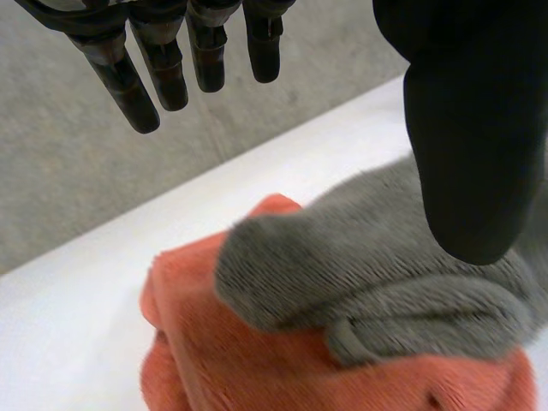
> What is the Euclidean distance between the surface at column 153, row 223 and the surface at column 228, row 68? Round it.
Roughly 36 cm in a straight line.
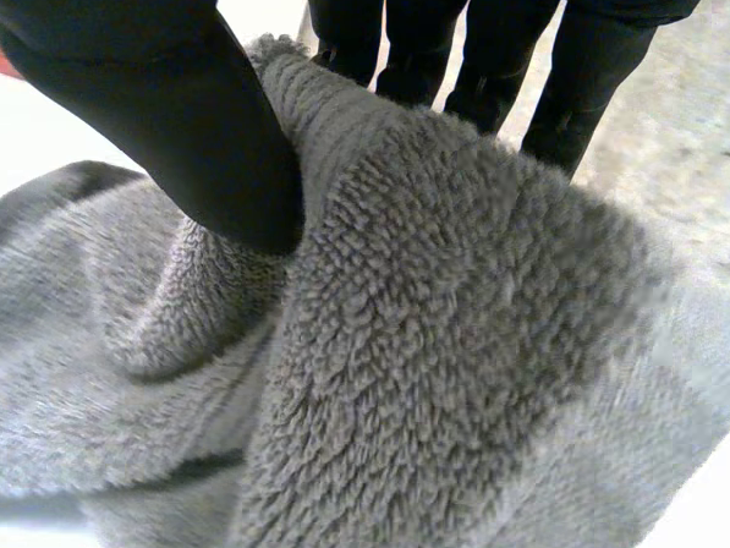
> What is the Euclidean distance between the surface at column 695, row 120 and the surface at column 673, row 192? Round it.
Roughly 8 cm in a straight line.
